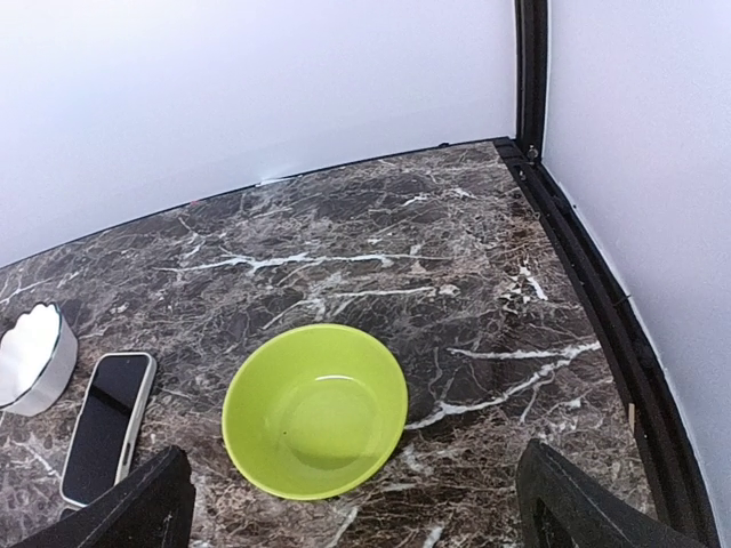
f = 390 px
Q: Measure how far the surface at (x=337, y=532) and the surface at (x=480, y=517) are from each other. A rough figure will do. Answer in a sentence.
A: I'd say 9 cm.
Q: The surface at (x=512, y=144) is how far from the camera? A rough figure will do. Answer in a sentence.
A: Its depth is about 47 cm.
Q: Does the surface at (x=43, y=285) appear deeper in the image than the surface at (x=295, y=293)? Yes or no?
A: yes
